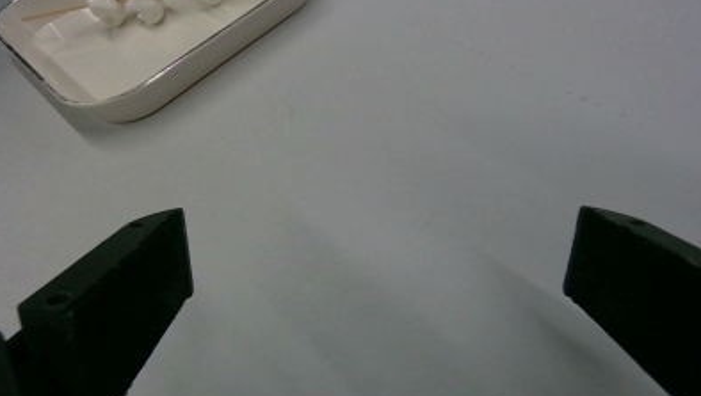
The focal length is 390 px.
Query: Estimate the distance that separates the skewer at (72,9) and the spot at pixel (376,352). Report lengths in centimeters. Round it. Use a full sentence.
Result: The real-world distance between the skewer at (72,9) and the spot at pixel (376,352) is approximately 28 centimetres.
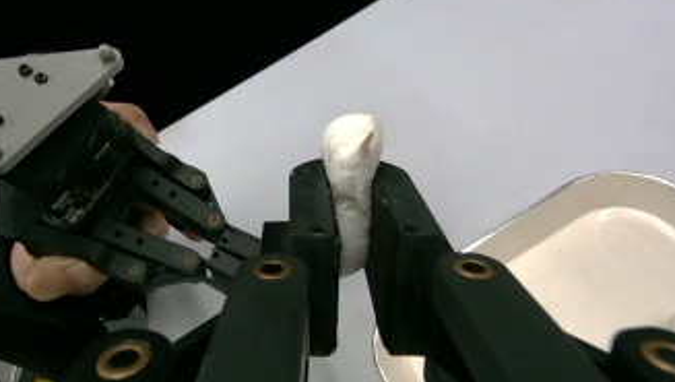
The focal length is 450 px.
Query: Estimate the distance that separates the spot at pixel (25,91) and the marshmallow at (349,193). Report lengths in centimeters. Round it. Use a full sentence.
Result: The real-world distance between the spot at pixel (25,91) and the marshmallow at (349,193) is approximately 14 centimetres.
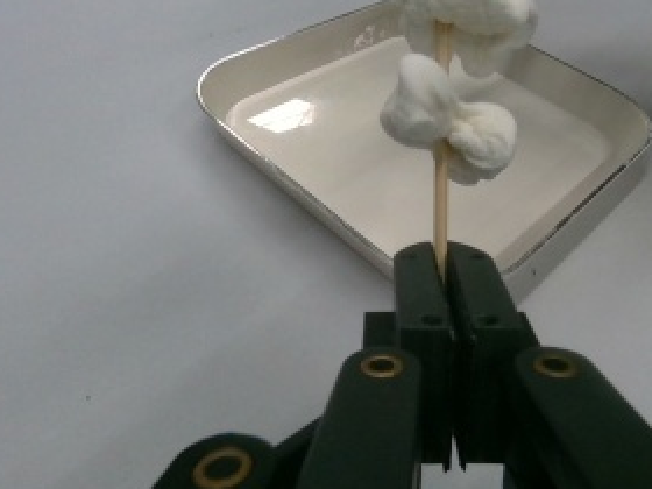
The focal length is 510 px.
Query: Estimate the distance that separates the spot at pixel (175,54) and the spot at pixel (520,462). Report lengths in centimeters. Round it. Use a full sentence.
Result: The real-world distance between the spot at pixel (175,54) and the spot at pixel (520,462) is approximately 25 centimetres.
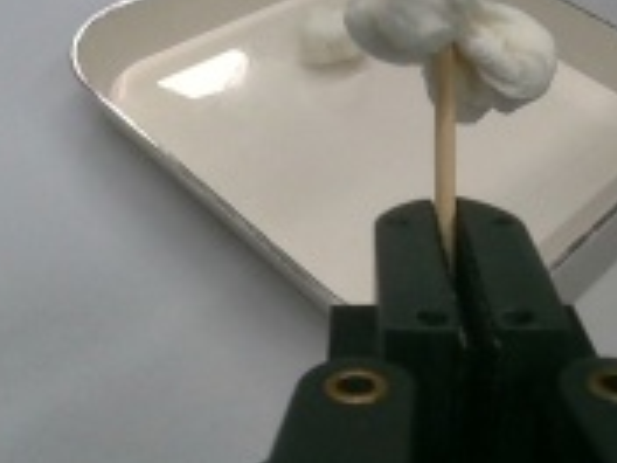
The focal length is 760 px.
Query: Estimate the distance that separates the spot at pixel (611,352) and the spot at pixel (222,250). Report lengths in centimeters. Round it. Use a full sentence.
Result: The real-world distance between the spot at pixel (611,352) and the spot at pixel (222,250) is approximately 10 centimetres.
